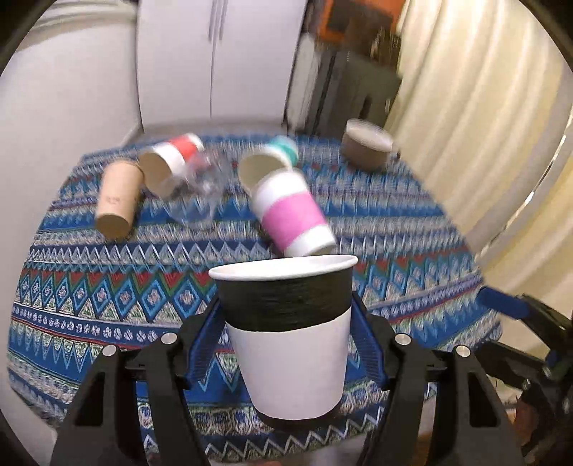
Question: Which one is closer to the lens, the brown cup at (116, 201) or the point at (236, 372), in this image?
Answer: point at (236, 372)

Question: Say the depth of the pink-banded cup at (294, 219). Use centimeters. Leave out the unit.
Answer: 21.7

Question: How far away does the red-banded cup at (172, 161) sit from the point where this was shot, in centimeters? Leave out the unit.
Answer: 24.2

